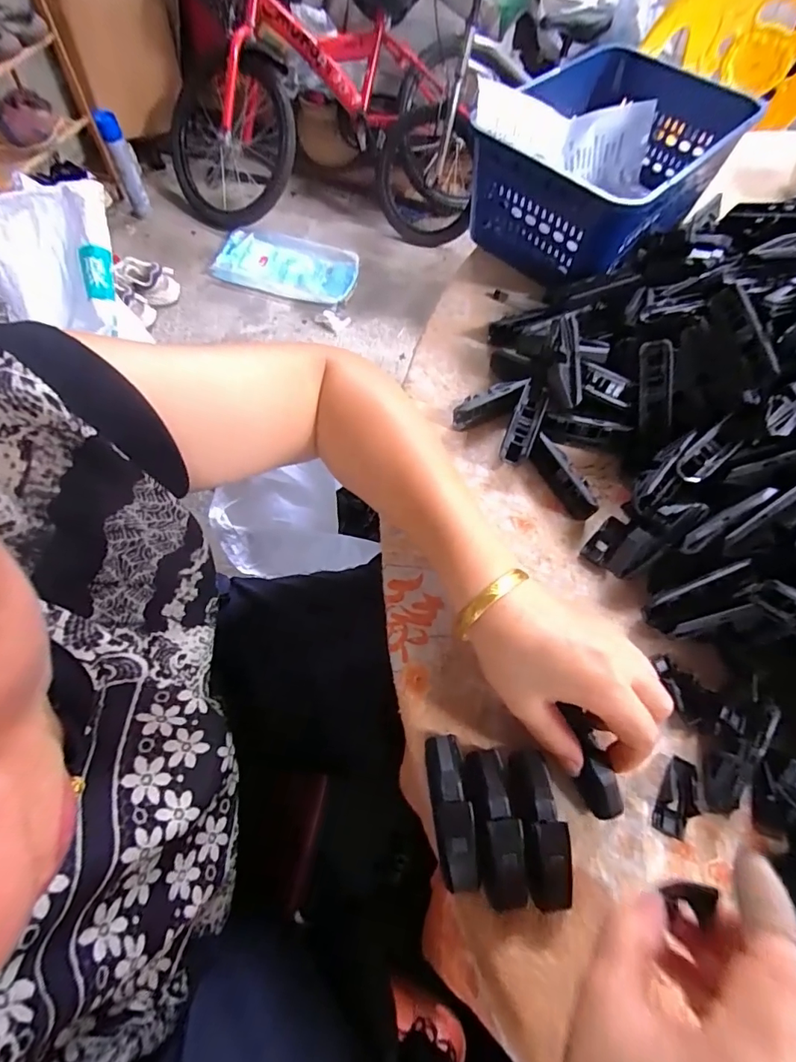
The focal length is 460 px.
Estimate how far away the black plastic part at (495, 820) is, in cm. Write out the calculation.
Edge pixels: (484, 749), (510, 910)
Actual size ≈ 8.7 cm
Size in pixels = √((510 - 484)² + (910 - 749)²) = 163 px
Depth = focal length · actual size / size in pixels = 460 · 8.7 / 163 = 24.6 cm
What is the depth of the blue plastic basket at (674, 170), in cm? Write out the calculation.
Edge pixels: (484, 249), (696, 75)
Actual size ≈ 27.0 cm
Size in pixels = √((696 - 484)² + (249 - 75)²) = 274 px
Depth = focal length · actual size / size in pixels = 460 · 27.0 / 274 = 45.3 cm
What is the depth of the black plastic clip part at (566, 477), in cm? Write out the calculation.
Edge pixels: (535, 439), (592, 514)
Actual size ≈ 7.2 cm
Size in pixels = √((592 - 535)² + (514 - 439)²) = 94 px
Depth = focal length · actual size / size in pixels = 460 · 7.2 / 94 = 35.2 cm
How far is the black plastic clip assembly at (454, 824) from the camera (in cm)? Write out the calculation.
Edge pixels: (441, 736), (462, 892)
Actual size ≈ 8.5 cm
Size in pixels = √((462 - 441)² + (892 - 736)²) = 157 px
Depth = focal length · actual size / size in pixels = 460 · 8.5 / 157 = 24.9 cm
